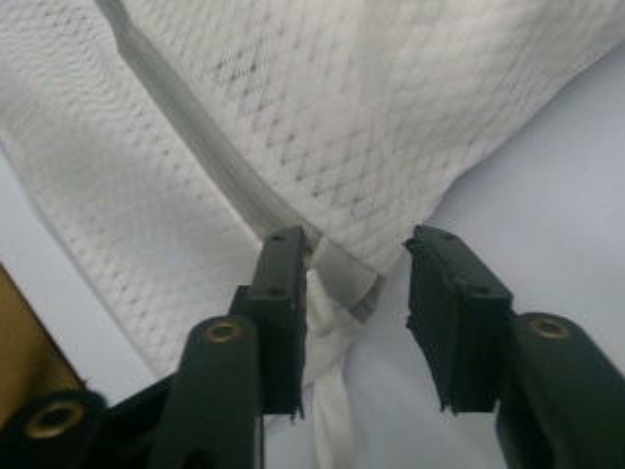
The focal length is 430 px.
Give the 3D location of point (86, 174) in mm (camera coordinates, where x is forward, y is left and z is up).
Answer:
(190, 100, 27)

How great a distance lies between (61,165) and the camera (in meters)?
0.19

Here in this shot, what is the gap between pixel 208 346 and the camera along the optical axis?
0.07 m

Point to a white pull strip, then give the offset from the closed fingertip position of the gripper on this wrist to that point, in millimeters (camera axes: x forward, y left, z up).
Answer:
(329, 411), offset (39, 5, -55)

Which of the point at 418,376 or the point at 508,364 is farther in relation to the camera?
the point at 418,376

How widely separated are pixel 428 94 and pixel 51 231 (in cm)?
17.5

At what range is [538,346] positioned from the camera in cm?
6.4

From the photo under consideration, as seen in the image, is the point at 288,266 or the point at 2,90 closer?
the point at 288,266

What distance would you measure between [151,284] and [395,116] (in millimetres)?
118

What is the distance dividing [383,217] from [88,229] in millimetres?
133

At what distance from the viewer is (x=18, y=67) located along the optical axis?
0.20 m

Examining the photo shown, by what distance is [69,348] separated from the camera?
177mm

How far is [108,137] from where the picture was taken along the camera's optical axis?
184 millimetres

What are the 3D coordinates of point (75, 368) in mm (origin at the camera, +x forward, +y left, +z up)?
(174, 97, -55)

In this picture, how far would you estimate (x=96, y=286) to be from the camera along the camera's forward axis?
182 millimetres

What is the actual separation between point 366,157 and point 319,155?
16 mm

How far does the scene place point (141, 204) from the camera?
0.18 meters
